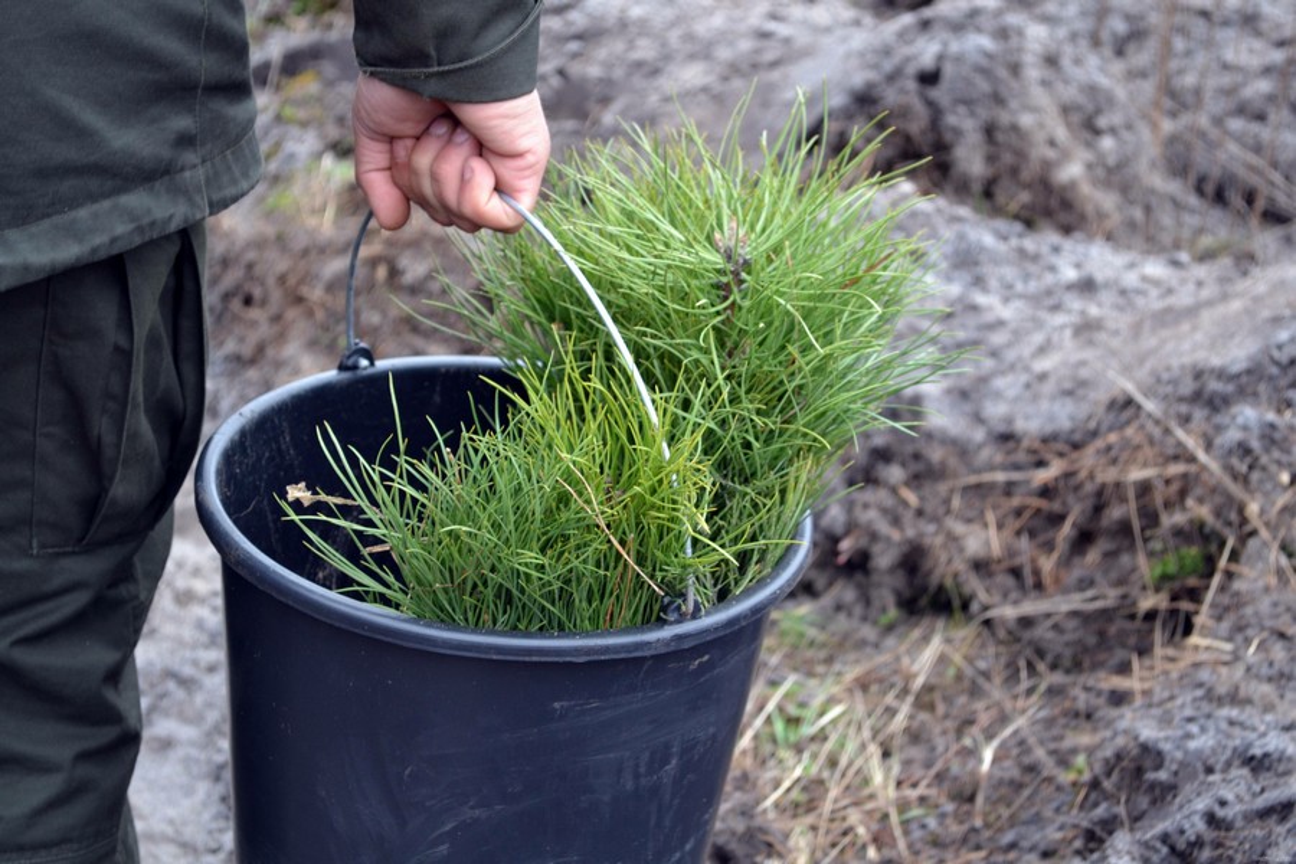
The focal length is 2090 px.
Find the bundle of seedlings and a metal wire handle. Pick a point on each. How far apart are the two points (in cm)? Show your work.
Bundle of seedlings: pixel (710, 365), depth ≈ 104.7 cm
Metal wire handle: pixel (628, 365), depth ≈ 96.8 cm
Difference across the image ≈ 4.0 cm
Depth difference = 104.7 - 96.8 = 7.9 cm
Total distance = √(difference across the image² + depth difference²) = √(4.0² + 7.9²) = 8.9 cm
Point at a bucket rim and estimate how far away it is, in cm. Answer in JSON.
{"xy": [445, 632], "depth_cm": 94.6}
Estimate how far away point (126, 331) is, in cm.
102.8
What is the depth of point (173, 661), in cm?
150.5
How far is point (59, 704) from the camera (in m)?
1.071
